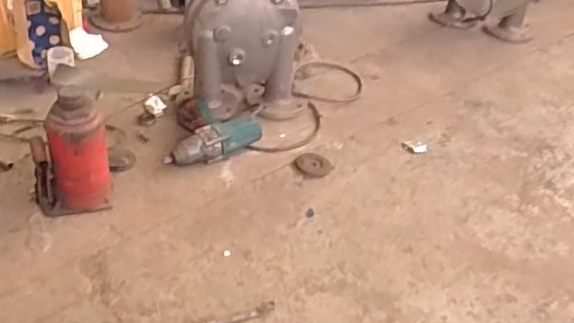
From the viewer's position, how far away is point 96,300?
3.619 ft

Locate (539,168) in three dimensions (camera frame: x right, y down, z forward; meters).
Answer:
(0.610, 0.016, 1.550)

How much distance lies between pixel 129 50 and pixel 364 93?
2.612 feet

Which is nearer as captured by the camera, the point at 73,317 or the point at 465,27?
the point at 73,317

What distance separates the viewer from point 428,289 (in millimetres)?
1217

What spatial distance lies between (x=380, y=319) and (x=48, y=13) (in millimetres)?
1190

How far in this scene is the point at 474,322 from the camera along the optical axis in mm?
1156

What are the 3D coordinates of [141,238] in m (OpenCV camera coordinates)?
(-0.298, 0.157, 1.245)

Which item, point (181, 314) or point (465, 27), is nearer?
point (181, 314)

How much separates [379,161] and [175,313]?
647 millimetres

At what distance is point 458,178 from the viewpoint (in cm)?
150.3

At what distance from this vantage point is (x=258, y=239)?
1284 mm

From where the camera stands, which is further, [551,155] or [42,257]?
[551,155]

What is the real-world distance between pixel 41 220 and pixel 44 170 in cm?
10.7

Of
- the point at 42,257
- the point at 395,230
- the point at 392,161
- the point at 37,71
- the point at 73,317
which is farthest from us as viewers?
the point at 37,71

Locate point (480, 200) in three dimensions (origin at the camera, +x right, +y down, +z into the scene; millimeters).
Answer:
(437, 87, 1438)

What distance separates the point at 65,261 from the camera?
46.36 inches

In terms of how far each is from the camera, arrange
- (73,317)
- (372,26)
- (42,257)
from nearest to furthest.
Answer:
(73,317) < (42,257) < (372,26)

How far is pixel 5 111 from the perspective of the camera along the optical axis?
156.4cm

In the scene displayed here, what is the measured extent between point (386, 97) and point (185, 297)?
0.918 m

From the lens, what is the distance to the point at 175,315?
108.8 centimetres

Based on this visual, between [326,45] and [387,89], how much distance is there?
0.317 meters

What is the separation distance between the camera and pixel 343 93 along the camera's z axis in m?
1.766
